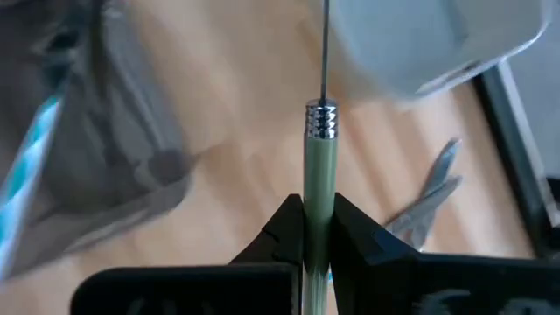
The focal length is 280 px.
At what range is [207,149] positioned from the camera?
25.3cm

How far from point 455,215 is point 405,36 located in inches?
7.53

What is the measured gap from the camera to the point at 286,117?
262 mm

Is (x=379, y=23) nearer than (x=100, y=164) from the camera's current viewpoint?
No

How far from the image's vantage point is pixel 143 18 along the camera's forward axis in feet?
0.774

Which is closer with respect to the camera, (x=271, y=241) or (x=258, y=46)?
(x=271, y=241)

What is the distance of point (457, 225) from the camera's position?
0.299m

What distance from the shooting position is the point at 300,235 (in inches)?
2.80

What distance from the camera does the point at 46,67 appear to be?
227mm

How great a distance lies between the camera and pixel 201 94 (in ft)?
0.815

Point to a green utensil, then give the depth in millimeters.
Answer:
[319, 175], 78 millimeters

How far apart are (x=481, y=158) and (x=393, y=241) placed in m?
0.293

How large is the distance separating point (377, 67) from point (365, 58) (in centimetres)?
1.5

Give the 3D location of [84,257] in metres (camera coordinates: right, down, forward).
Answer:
(-0.174, 0.086, 0.243)

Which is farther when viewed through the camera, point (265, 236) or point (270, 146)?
point (270, 146)

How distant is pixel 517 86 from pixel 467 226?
15.6cm

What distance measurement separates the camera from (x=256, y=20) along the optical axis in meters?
0.251

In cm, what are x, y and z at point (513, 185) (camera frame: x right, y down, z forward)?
(24.4, 3.0, 30.2)
